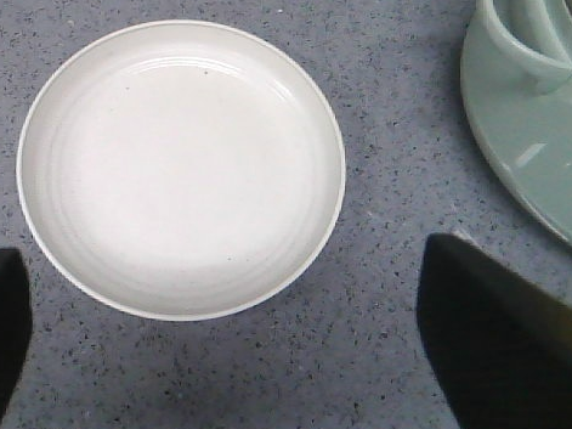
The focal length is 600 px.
> How broad is the white plate near x=181, y=152 in centimeters? Reply in plain English.
Looks like 19.1 centimetres.
> Distance of the white plate near x=181, y=152 from the lens in centimeters? Reply in plain English.
37.8 centimetres.
